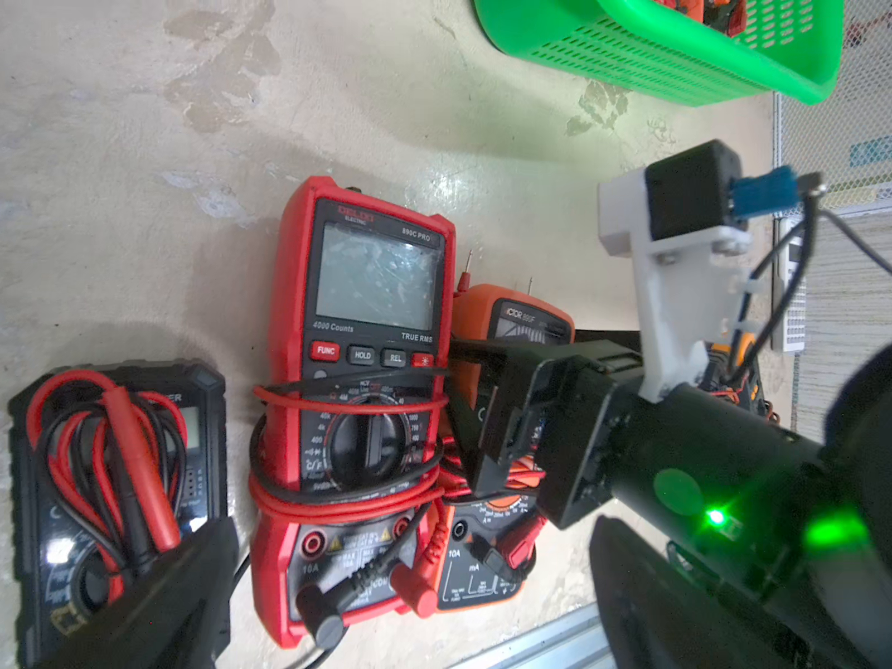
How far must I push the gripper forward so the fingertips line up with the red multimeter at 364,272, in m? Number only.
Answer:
0.091
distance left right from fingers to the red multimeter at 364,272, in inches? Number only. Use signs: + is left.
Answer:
0.9
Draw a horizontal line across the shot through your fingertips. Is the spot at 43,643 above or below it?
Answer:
below
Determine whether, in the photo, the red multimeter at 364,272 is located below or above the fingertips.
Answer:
above
